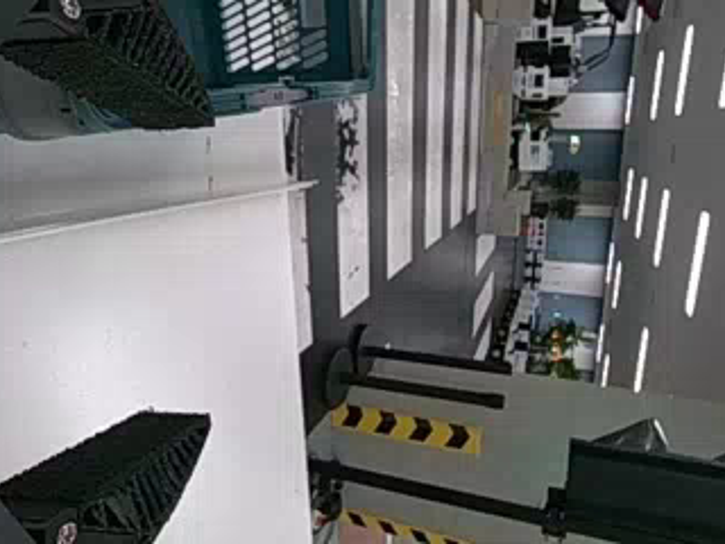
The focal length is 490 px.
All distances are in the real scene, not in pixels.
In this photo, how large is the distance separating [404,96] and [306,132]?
138.1 centimetres

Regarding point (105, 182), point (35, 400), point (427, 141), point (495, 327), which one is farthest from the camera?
point (495, 327)

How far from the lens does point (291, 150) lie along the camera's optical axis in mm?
2048

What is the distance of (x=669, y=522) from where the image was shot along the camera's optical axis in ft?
4.623

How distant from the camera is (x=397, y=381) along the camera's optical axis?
97.90 inches

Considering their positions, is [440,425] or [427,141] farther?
[427,141]

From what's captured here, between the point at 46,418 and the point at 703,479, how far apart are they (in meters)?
1.706

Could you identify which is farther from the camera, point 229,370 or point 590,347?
point 590,347

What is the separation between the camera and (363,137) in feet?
8.966

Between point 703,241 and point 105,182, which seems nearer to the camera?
point 105,182

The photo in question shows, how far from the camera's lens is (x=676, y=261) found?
21.232 feet

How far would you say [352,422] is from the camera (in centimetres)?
263.0

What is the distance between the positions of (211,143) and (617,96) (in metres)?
13.913

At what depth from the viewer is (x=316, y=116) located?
2.207 metres

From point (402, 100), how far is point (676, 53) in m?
6.916

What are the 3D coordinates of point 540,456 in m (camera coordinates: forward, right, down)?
(2.278, 0.845, 0.878)

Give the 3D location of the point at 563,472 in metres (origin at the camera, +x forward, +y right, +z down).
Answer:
(2.240, 0.940, 0.942)

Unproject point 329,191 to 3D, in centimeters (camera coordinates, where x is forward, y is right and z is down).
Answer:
(240.2, -15.6, -39.1)

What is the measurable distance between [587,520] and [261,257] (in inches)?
56.03

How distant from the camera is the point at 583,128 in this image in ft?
40.743

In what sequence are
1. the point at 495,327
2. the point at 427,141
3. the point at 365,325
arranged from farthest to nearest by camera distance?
the point at 495,327 > the point at 427,141 > the point at 365,325

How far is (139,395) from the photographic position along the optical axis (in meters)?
0.426

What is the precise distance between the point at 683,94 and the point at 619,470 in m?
7.551
